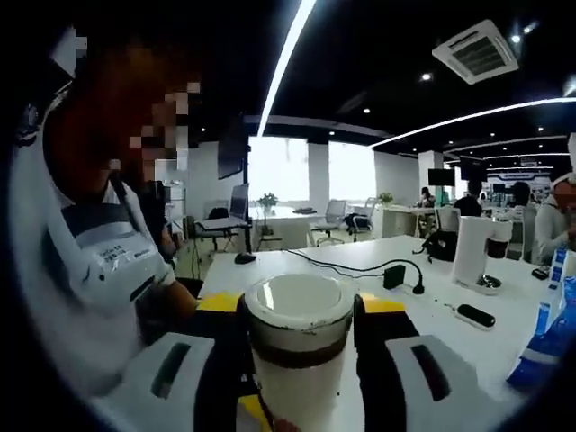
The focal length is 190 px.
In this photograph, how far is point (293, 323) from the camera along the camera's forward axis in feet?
0.24

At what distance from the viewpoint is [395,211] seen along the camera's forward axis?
145.10 inches

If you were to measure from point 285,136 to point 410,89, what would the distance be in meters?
3.49

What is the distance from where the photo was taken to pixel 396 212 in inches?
144.68

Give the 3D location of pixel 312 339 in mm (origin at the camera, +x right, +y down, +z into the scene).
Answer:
(7, 57, 71)

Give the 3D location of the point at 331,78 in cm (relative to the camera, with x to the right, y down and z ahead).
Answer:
(58.0, -230.0, 265.8)

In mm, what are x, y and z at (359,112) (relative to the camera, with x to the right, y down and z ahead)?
(1438, -2337, 3843)

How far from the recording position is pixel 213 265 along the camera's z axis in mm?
689

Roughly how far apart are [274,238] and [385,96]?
3.46 meters

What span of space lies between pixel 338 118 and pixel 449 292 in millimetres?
4709

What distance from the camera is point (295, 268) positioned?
2.277ft

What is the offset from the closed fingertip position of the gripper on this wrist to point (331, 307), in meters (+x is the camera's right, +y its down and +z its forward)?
(0.005, -0.009, -0.045)

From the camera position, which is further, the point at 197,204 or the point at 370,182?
the point at 370,182

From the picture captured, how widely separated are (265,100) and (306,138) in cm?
228.4

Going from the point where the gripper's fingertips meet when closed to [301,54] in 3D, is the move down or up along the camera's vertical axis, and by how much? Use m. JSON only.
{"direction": "up", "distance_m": 2.332}

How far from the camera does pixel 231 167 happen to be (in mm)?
1258

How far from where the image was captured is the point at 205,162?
4.11 m

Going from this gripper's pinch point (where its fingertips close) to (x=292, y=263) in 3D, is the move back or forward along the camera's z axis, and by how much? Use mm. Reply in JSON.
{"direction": "forward", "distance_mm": 626}

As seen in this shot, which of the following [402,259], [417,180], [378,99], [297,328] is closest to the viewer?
[297,328]

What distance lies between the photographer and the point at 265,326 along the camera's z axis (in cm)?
7.3

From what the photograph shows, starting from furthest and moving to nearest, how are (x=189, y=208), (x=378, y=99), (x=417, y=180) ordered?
1. (x=417, y=180)
2. (x=189, y=208)
3. (x=378, y=99)

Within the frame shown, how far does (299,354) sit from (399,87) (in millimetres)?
3882

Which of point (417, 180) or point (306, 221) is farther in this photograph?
point (417, 180)

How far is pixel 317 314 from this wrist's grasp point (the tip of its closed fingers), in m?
0.05

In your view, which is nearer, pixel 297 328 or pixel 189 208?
pixel 297 328

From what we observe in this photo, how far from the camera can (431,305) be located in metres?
0.35

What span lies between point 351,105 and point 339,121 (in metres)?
0.84
